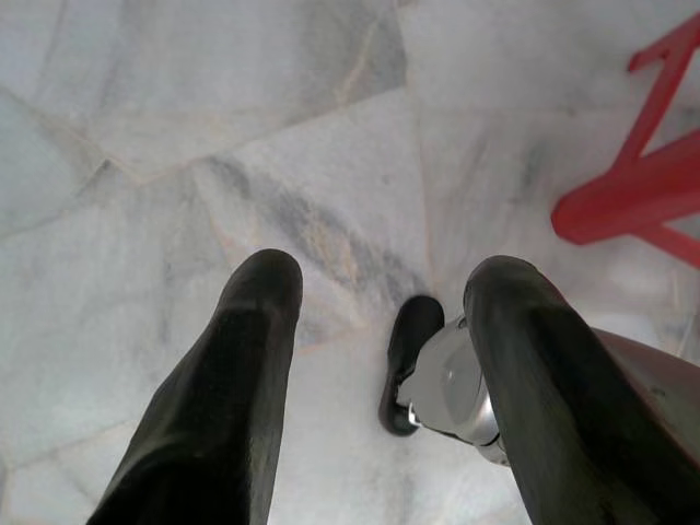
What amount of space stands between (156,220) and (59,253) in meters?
0.15

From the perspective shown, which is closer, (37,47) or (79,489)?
(79,489)

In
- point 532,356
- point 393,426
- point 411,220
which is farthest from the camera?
point 411,220

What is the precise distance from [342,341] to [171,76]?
0.48 metres

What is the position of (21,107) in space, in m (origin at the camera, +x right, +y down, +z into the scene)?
(-0.501, -0.238, 0.677)

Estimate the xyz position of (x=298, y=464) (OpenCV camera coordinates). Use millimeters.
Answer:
(-73, 282, 624)

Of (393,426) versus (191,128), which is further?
(191,128)

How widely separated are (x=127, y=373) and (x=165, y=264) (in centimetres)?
16.5

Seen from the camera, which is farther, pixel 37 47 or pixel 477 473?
pixel 37 47

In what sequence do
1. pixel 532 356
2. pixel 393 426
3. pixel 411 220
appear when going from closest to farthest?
1. pixel 532 356
2. pixel 393 426
3. pixel 411 220

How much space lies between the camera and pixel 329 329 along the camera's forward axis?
0.64 m

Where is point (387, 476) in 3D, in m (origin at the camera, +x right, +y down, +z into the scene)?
(0.053, 0.300, 0.624)

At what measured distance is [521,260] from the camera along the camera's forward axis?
3.80 inches

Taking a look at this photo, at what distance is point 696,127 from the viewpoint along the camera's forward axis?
689mm

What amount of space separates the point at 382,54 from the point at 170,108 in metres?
0.34

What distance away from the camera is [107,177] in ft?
2.18

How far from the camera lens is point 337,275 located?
65.1 centimetres

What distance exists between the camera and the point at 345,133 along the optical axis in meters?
0.67

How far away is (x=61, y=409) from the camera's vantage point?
2.077 feet

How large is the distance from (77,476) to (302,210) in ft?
1.61

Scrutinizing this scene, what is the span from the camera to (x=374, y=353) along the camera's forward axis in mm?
640

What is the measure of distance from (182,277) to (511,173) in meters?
0.52

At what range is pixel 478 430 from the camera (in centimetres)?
29.5
